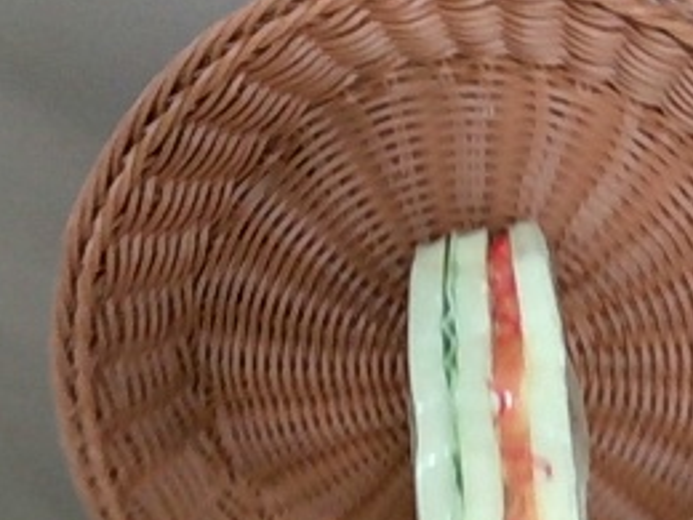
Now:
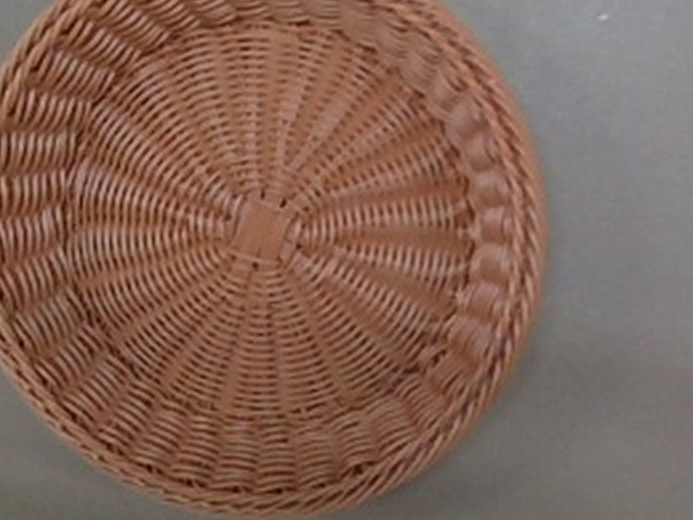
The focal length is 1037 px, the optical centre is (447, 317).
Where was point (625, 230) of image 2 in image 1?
out of view
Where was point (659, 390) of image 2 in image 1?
out of view
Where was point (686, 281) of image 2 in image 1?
out of view
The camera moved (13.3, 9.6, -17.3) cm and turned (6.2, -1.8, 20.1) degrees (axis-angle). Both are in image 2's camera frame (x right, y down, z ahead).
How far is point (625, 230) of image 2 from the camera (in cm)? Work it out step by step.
Match in image 1: out of view, so can't triangulate
Estimated depth ≈ 56.5 cm
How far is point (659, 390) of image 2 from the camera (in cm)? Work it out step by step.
Match in image 1: out of view, so can't triangulate
Estimated depth ≈ 58.2 cm
